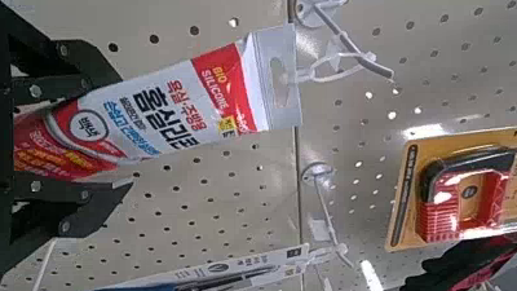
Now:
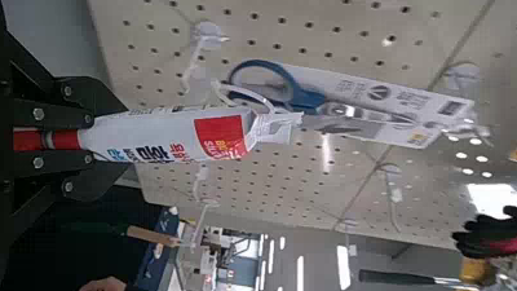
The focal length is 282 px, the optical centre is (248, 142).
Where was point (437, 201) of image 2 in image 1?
[379, 255]
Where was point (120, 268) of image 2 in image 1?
out of view
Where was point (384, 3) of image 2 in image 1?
[204, 157]
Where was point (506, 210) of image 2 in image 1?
[425, 268]
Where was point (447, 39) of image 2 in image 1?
[283, 157]
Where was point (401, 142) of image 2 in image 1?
[281, 277]
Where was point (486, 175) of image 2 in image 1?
hidden
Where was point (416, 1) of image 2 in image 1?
[232, 146]
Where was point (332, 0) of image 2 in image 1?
[156, 172]
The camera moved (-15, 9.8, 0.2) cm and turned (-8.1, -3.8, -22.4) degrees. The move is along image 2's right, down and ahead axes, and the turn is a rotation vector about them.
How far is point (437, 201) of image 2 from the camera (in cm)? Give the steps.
Match in image 1: (379, 255)
Lens distortion: small
Without the rotation = (379, 255) rotated by (8.1, 3.8, 22.4) degrees = (349, 257)
Parallax in x = 349 - 437 = -88 px
Pixels from centre = 349 - 248 = 101 px
Depth = (focal length * move right - pixels from centre * move ahead) / parallax = (282 * (-15) - 101 * 0.2) / (-88) = (-4230 - 20.2) / (-88) = -4250.2 / (-88) = 48.3 cm
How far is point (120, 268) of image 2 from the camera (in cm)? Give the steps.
Match in image 1: out of view, so can't triangulate
Estimated depth ≈ 140.2 cm
